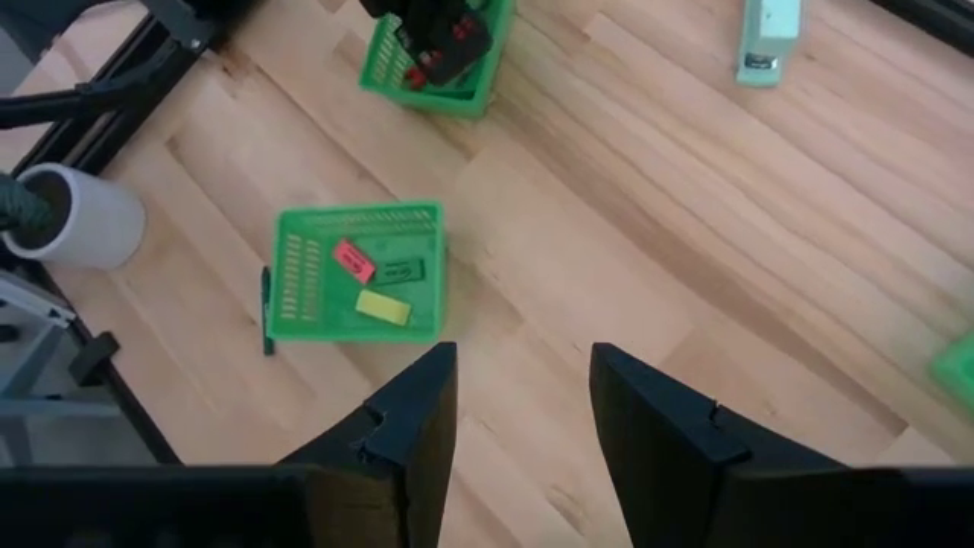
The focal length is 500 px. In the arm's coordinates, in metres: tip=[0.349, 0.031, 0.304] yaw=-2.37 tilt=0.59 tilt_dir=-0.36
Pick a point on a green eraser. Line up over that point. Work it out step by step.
Green eraser: pixel (404, 271)
Where the gripper would land: (595, 361)
Gap right in the image ≈ -0.168 m
Gap up in the image ≈ 0.080 m
Image right, in the arm's axes = (cos(yaw), sin(yaw)) = (cos(-2.37), sin(-2.37)) = (-0.717, -0.697)
Image up, in the arm's axes = (-sin(yaw), cos(yaw)) = (0.697, -0.717)
Move = gap right · image right + gap up · image up = -0.168 · (-0.717, -0.697) + 0.080 · (0.697, -0.717) = (0.176, 0.060) m
Target = tip + move = (0.349, 0.031) + (0.176, 0.060) = (0.525, 0.091) m
Distance to move = √(0.176² + 0.060²) = 0.186 m
Lined up to begin with (within 0.02 m)? 0.186 ≥ 0.02, so no
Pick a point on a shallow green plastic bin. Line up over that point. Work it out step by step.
Shallow green plastic bin: pixel (393, 230)
Where the gripper would land: (595, 361)
Gap right in the image ≈ -0.177 m
Gap up in the image ≈ 0.118 m
Image right, in the arm's axes = (cos(yaw), sin(yaw)) = (cos(-2.37), sin(-2.37)) = (-0.717, -0.697)
Image up, in the arm's axes = (-sin(yaw), cos(yaw)) = (0.697, -0.717)
Move = gap right · image right + gap up · image up = -0.177 · (-0.717, -0.697) + 0.118 · (0.697, -0.717) = (0.209, 0.039) m
Target = tip + move = (0.349, 0.031) + (0.209, 0.039) = (0.558, 0.070) m
Distance to move = √(0.209² + 0.039²) = 0.213 m
Lined up to begin with (within 0.02 m)? 0.213 ≥ 0.02, so no
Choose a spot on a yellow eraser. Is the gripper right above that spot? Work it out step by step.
Yellow eraser: pixel (373, 305)
Where the gripper would land: (595, 361)
Gap right in the image ≈ -0.195 m
Gap up in the image ≈ 0.049 m
Image right, in the arm's axes = (cos(yaw), sin(yaw)) = (cos(-2.37), sin(-2.37)) = (-0.717, -0.697)
Image up, in the arm's axes = (-sin(yaw), cos(yaw)) = (0.697, -0.717)
Move = gap right · image right + gap up · image up = -0.195 · (-0.717, -0.697) + 0.049 · (0.697, -0.717) = (0.174, 0.101) m
Target = tip + move = (0.349, 0.031) + (0.174, 0.101) = (0.523, 0.132) m
Distance to move = √(0.174² + 0.101²) = 0.201 m
Lined up (within 0.02 m)? 0.201 ≥ 0.02, so no
